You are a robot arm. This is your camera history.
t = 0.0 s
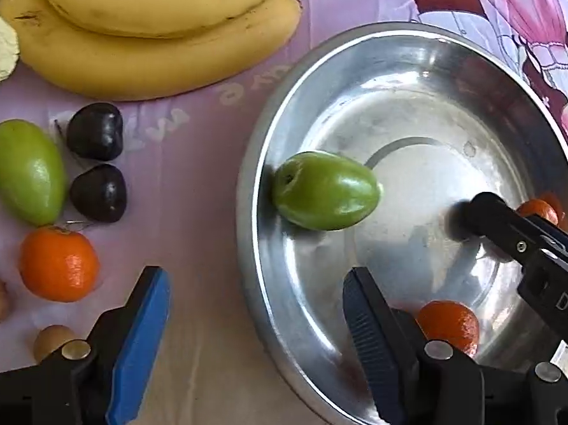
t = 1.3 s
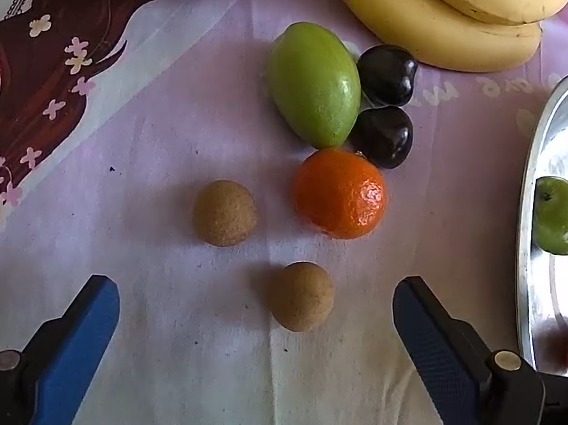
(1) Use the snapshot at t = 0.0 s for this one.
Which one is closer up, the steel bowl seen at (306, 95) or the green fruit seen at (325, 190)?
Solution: The green fruit
